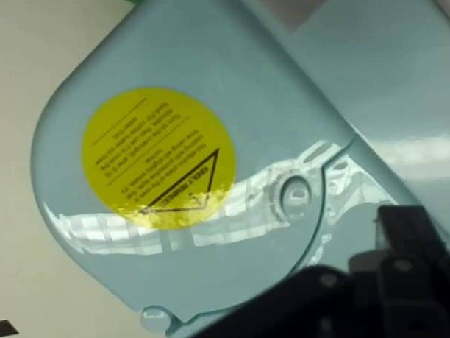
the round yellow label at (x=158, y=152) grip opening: 6.4 centimeters
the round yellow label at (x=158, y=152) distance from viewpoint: 22.6 centimeters
